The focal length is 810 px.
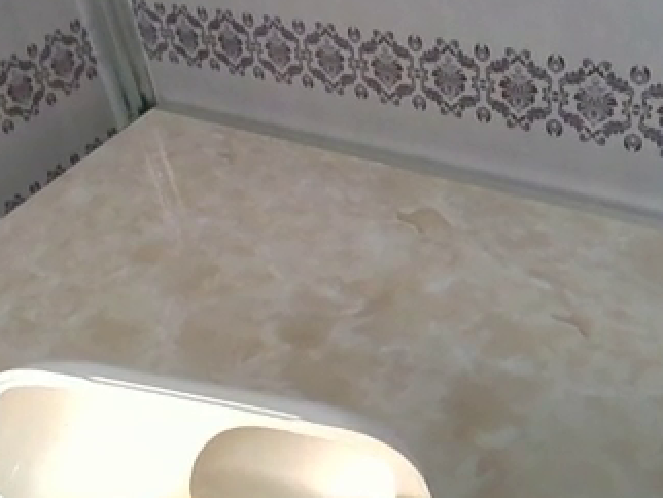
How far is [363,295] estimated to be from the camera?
0.593m

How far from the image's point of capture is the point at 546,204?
643mm

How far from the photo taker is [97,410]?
0.101 m

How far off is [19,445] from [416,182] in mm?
607

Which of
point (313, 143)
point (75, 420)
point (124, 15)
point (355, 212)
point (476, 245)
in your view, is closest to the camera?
point (75, 420)

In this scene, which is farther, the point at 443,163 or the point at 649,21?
the point at 443,163

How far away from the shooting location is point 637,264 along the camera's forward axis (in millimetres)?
578

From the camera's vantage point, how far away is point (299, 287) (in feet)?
2.003

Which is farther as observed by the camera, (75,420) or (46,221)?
(46,221)

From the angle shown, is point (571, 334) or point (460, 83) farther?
point (460, 83)

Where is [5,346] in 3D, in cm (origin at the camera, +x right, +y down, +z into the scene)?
(-25.0, 7.5, 60.2)

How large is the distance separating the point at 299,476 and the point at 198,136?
2.415 ft

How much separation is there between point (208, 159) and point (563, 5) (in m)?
0.348

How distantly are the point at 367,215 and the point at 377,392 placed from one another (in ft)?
0.617

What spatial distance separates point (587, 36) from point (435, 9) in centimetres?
12.0

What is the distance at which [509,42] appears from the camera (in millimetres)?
625

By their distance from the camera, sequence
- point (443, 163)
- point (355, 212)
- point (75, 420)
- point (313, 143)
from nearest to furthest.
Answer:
point (75, 420) → point (355, 212) → point (443, 163) → point (313, 143)

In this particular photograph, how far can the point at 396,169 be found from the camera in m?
0.711

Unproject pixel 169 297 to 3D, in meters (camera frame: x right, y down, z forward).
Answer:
(-0.126, 0.037, 0.621)

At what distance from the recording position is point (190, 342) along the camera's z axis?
579mm

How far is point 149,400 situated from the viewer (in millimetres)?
98

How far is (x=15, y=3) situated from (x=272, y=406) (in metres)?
0.788

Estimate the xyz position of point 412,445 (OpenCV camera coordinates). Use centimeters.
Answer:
(4.7, 11.6, 48.6)
